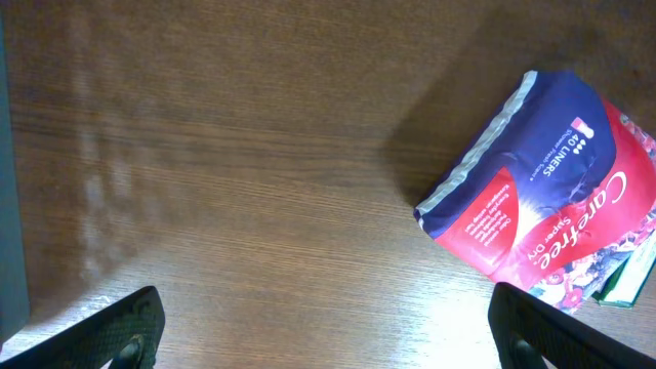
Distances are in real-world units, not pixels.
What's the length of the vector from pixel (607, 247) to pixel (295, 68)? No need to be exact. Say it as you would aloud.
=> Two hundred forty-four millimetres
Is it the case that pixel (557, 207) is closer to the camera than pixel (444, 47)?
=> Yes
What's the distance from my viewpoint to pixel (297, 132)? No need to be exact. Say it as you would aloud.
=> Two hundred fifty-two millimetres
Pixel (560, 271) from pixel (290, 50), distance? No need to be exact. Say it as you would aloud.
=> Two hundred thirty-nine millimetres
